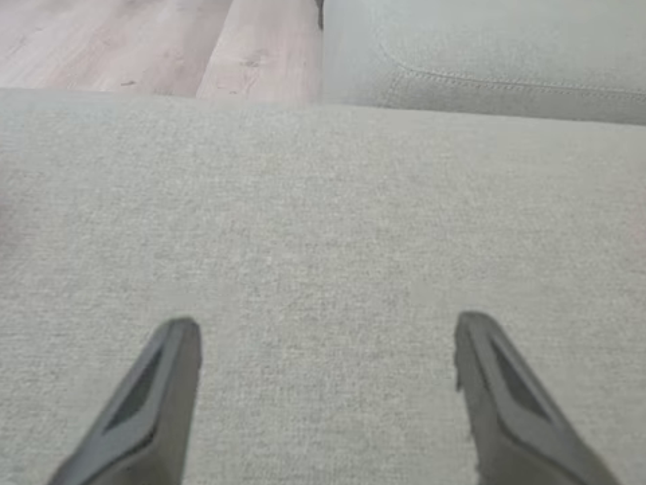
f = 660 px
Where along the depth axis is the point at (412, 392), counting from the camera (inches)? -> Close to 9.1 inches.
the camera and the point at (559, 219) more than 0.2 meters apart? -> Yes.
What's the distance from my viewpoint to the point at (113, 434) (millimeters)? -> Approximately 80 millimeters.
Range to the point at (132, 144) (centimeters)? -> That's 38.3 centimeters.
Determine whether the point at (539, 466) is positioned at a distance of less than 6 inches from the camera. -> Yes.
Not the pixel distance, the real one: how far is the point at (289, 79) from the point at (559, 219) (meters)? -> Somewhere around 1.280 meters.
